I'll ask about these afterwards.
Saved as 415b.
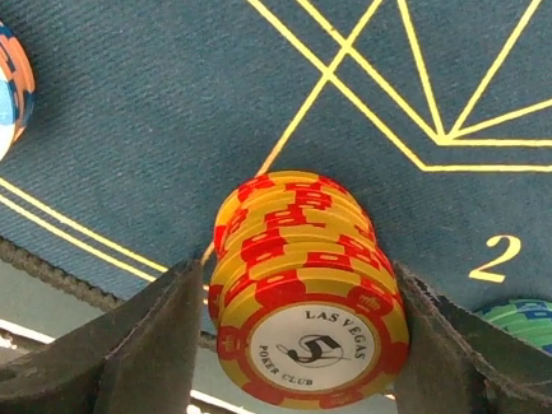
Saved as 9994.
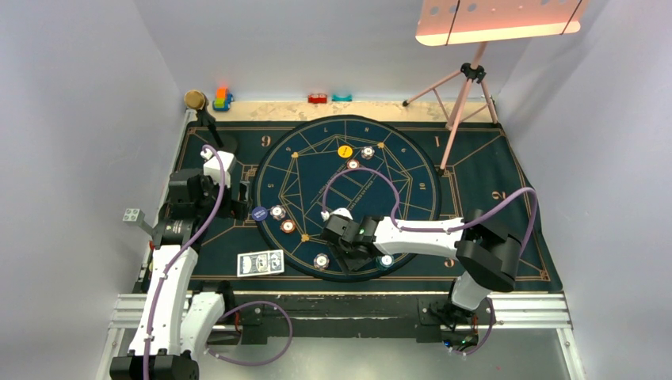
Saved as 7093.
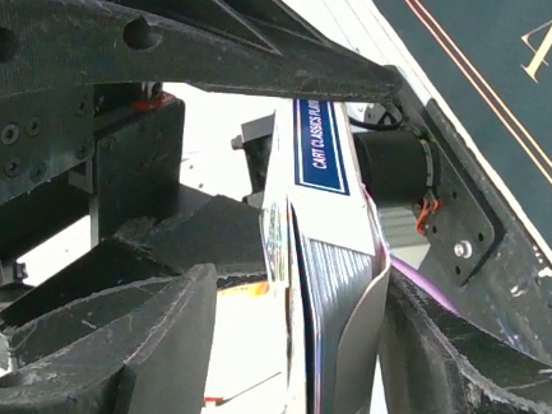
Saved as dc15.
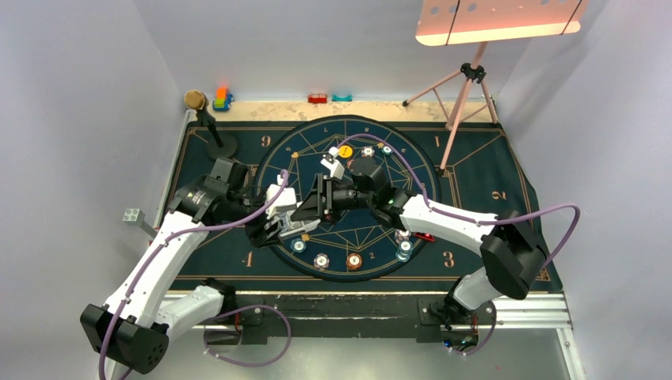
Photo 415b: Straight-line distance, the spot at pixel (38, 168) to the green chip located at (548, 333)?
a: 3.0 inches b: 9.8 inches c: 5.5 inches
c

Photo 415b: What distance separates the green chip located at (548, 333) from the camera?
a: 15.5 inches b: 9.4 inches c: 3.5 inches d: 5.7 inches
d

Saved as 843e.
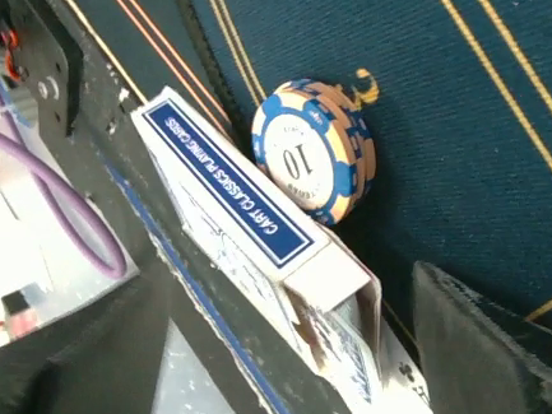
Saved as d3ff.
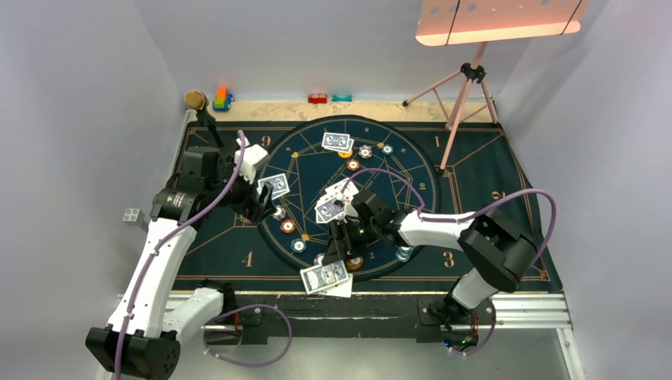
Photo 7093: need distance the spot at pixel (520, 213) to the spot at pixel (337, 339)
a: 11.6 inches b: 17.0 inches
a

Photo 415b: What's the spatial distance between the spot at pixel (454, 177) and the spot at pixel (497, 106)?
0.8 inches

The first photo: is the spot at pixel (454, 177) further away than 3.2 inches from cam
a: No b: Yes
b

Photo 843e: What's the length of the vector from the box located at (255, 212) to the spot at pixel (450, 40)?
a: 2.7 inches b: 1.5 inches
a

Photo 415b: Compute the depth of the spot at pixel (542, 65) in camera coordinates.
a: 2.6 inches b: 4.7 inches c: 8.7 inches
b

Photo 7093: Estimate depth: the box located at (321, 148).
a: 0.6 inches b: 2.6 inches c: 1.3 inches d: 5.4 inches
d

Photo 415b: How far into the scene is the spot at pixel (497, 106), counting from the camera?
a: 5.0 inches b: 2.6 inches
a

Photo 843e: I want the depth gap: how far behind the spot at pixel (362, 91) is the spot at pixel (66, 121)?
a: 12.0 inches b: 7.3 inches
b

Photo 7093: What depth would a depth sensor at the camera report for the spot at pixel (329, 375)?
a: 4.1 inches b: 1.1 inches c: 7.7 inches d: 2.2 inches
a

